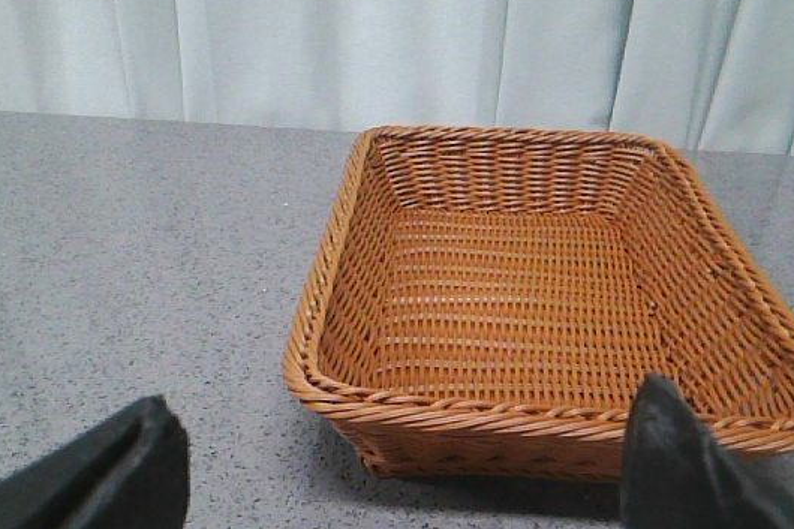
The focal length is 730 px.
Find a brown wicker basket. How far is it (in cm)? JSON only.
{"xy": [504, 279], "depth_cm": 50.0}
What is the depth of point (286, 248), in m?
0.543
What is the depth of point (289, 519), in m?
0.329
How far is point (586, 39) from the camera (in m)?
0.699
